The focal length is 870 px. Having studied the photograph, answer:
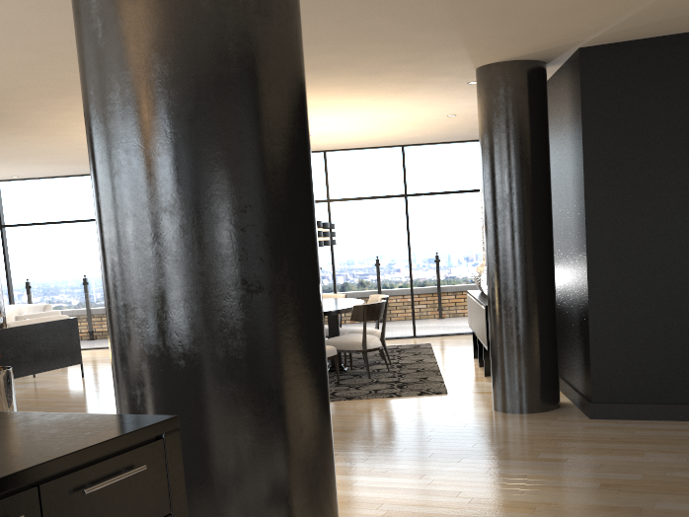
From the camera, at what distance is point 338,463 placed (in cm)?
571

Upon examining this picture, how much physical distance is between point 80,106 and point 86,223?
6655 millimetres

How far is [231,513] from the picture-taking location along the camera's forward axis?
11.1 feet

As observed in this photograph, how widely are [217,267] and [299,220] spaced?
0.41m

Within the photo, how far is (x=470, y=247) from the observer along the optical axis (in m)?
12.4

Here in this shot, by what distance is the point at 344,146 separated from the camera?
12.2 m

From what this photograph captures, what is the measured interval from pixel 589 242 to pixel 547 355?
100 centimetres

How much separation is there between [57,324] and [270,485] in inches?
305

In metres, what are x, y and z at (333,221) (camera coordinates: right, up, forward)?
(-0.16, 0.52, 12.57)

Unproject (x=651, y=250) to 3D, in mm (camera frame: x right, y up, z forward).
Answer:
(2218, 63, 6214)

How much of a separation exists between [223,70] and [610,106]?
378 centimetres

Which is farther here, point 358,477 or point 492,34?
point 492,34

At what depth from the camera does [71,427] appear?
2.10 metres

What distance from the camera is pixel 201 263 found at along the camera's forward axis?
3.36 metres

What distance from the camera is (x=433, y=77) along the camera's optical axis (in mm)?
7278

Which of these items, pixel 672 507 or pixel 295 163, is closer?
pixel 295 163

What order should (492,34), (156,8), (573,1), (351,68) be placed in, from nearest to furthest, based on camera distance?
1. (156,8)
2. (573,1)
3. (492,34)
4. (351,68)

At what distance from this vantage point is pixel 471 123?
10.5 metres

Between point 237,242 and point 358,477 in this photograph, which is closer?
point 237,242

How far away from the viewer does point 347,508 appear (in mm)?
4704

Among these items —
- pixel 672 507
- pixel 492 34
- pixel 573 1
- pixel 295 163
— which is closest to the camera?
pixel 295 163

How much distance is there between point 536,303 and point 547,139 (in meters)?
1.28

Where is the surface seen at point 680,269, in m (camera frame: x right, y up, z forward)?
(2.40, -0.08, 6.14)
